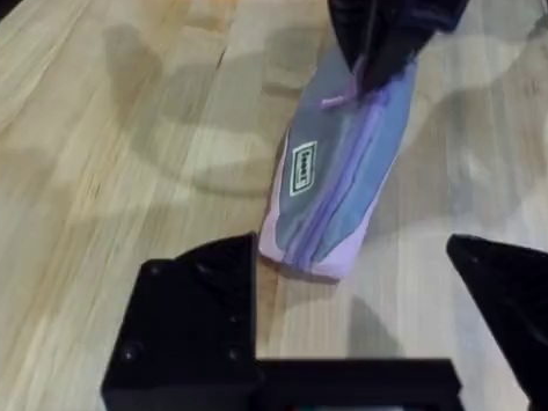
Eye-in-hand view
what depth is the point at [389, 123] at
It's 279 mm away.
Depth reading at the point at [367, 285]?
Its depth is about 321 mm.
What depth does the camera see the point at [373, 372] at?
103 mm.
Which object, the point at [455, 196] or the point at [284, 308], has more distance to the camera?
The point at [455, 196] is deeper.
Let me know whether the point at [378, 147] is farther from the camera than 200 mm. Return a boolean.
True
The point at [321, 101] is how far from the camera?
Looks like 306 mm.
